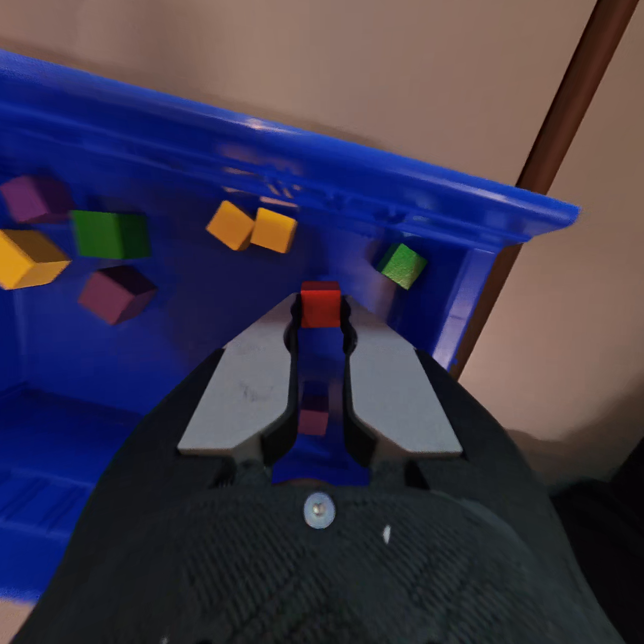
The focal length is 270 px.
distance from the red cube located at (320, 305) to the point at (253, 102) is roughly 125 mm
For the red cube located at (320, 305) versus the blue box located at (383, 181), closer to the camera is the blue box.
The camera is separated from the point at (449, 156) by 161 mm.
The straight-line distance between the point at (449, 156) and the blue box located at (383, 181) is 115 mm.
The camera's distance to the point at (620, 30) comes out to 143 mm.
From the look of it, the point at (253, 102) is 154 mm from the camera.
